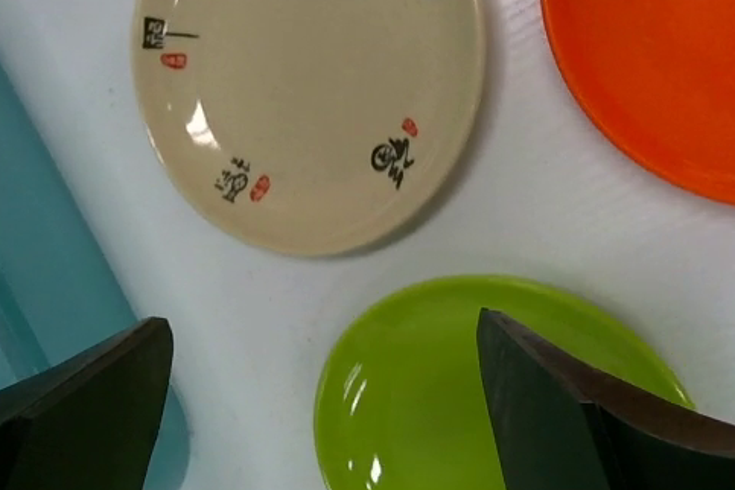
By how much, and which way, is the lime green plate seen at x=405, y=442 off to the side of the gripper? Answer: right: 3.1 cm
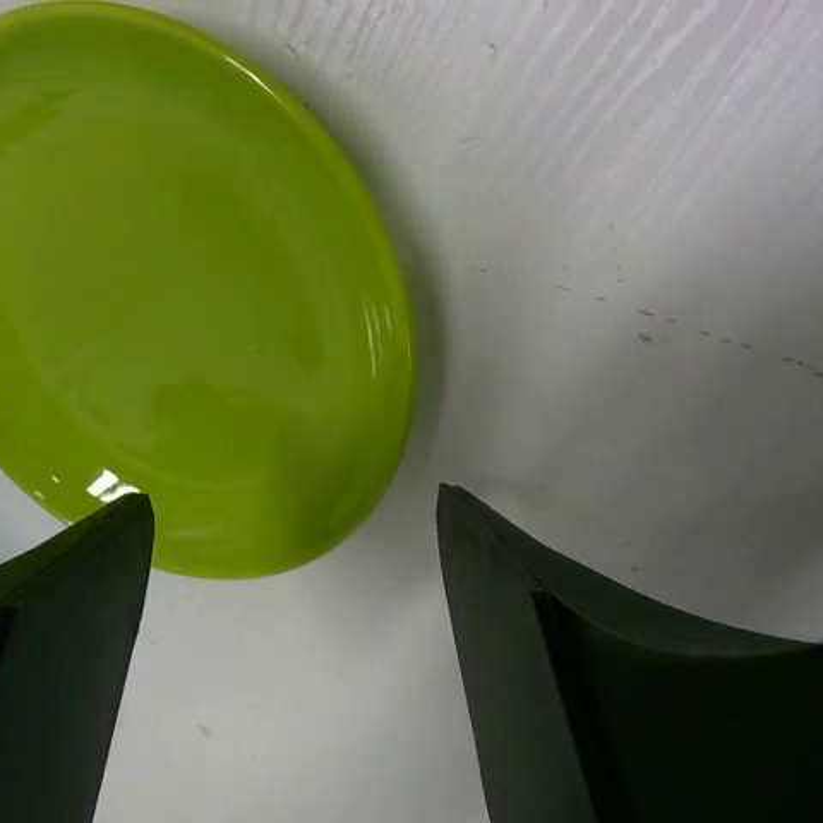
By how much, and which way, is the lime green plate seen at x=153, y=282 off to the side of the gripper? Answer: left: 3.7 cm
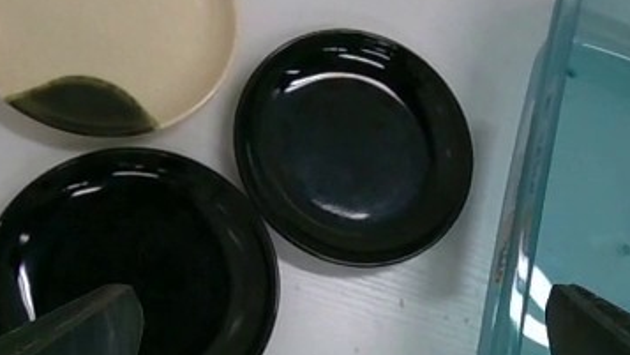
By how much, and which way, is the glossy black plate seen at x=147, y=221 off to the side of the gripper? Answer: left: 11.2 cm
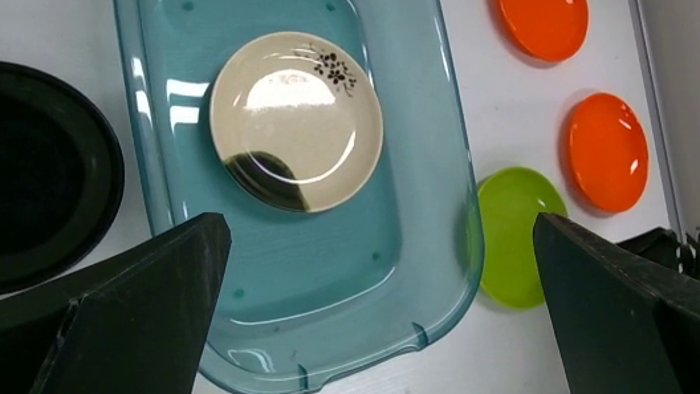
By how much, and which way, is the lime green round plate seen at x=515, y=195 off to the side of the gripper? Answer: right: 13.4 cm
